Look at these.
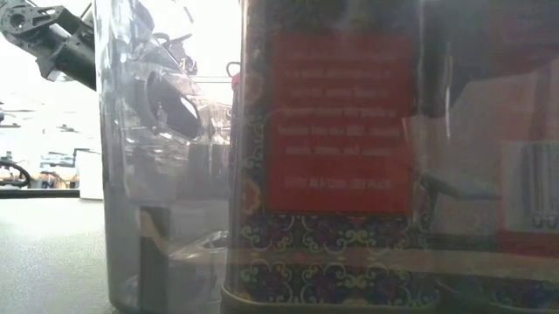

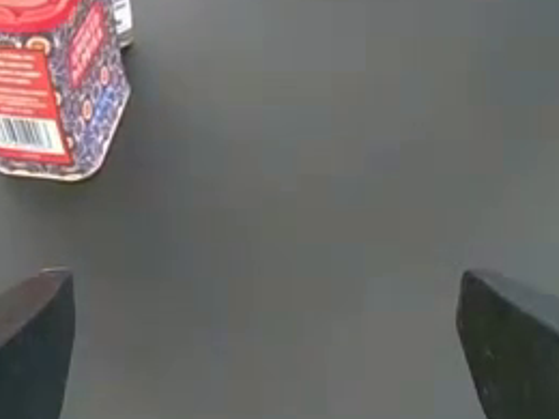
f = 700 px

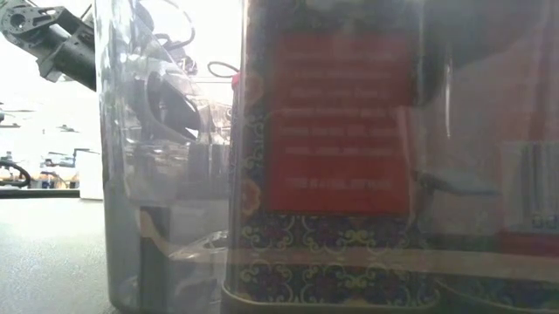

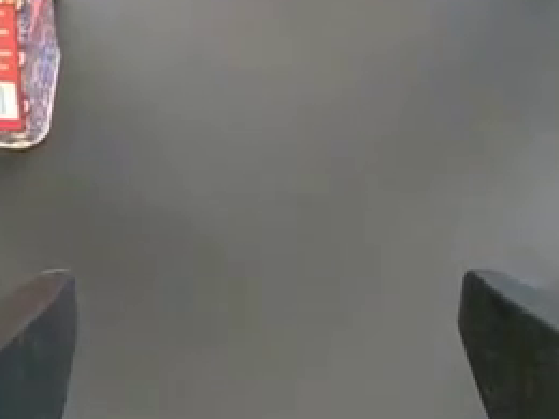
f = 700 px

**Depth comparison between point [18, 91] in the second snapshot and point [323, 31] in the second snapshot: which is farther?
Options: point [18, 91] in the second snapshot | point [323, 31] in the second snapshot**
point [323, 31] in the second snapshot

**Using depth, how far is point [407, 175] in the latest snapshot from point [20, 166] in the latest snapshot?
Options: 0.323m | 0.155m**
0.155m

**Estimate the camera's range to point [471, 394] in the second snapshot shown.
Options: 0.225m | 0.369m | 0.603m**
0.225m

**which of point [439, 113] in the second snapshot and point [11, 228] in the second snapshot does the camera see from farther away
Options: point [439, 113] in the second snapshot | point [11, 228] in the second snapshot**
point [439, 113] in the second snapshot

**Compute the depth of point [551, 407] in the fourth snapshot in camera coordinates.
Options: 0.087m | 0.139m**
0.087m

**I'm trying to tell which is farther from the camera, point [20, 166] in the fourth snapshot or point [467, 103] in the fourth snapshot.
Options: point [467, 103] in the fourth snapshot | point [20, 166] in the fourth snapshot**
point [467, 103] in the fourth snapshot

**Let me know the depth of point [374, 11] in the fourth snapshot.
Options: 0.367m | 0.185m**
0.367m

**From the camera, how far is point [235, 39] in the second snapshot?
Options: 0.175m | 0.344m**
0.344m

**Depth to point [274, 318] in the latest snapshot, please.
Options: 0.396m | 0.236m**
0.236m

